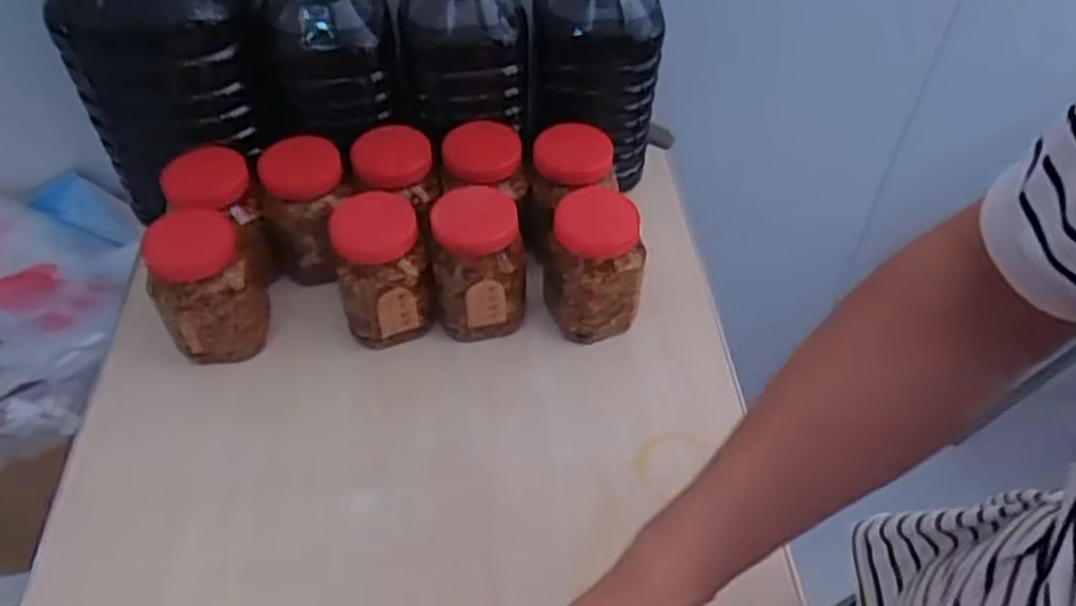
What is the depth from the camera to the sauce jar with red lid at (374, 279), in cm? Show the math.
Edges: (366, 192), (397, 344)
True span parallel to the image plane ≈ 13.3 cm
Apparent span = √((397 - 366)² + (344 - 192)²) = 155 px
Focal length ≈ 830 px
Depth = focal length × true span / apparent span = 830 × 13.3 / 155 = 71.2 cm
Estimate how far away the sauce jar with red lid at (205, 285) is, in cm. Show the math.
Edges: (205, 209), (205, 363)
True span parallel to the image plane ≈ 12.9 cm
Apparent span = 363 - 209 = 154 px
Depth = focal length × true span / apparent span = 830 × 12.9 / 154 = 69.5 cm
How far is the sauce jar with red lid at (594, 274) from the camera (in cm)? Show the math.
Edges: (605, 186), (583, 343)
True span parallel to the image plane ≈ 13.7 cm
Apparent span = √((605 - 583)² + (343 - 186)²) = 159 px
Depth = focal length × true span / apparent span = 830 × 13.7 / 159 = 71.5 cm
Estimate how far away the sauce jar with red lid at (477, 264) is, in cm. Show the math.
Edges: (469, 186), (489, 338)
True span parallel to the image plane ≈ 13.4 cm
Apparent span = √((489 - 469)² + (338 - 186)²) = 153 px
Depth = focal length × true span / apparent span = 830 × 13.4 / 153 = 72.7 cm
